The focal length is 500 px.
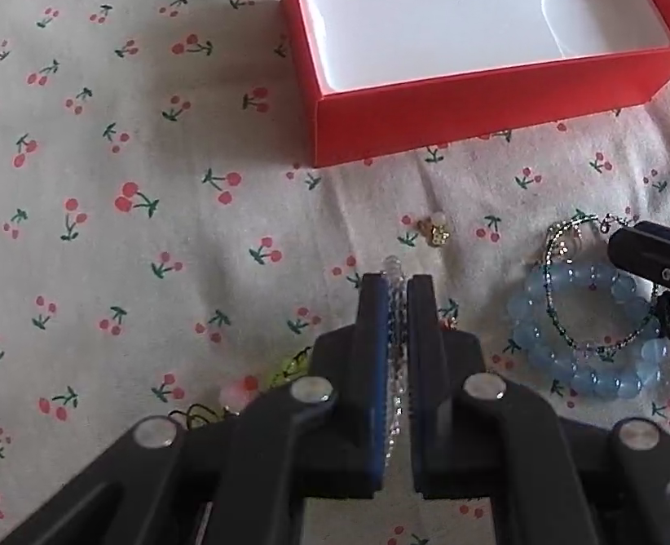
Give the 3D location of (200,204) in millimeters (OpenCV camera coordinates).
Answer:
(-52, -25, 189)

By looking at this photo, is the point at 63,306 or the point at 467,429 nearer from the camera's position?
the point at 467,429

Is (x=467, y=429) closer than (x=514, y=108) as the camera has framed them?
Yes

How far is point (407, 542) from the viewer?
16.8 centimetres

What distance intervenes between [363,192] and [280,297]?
5.4 cm

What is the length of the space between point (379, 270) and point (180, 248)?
76mm

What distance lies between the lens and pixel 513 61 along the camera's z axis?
0.179 meters

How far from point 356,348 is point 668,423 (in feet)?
0.561

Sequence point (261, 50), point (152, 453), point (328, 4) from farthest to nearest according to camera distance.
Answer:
point (261, 50), point (328, 4), point (152, 453)

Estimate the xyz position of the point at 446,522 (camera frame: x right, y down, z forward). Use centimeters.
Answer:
(3.8, 9.7, 17.0)

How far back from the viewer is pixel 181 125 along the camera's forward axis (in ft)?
0.642

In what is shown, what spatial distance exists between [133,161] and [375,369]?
148 mm

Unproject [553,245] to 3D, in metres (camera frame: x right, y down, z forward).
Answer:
(0.092, -0.009, 0.197)

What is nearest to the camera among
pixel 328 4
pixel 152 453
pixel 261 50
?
pixel 152 453

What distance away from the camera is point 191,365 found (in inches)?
7.13

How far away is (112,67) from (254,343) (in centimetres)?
13.7

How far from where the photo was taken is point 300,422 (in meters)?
0.079

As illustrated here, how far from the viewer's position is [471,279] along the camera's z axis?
0.642ft

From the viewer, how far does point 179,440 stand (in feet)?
0.251

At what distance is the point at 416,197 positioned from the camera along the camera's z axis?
0.661ft

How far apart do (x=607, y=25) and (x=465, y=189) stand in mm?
106

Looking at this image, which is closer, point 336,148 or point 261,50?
point 336,148

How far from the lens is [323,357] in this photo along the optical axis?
0.096 m
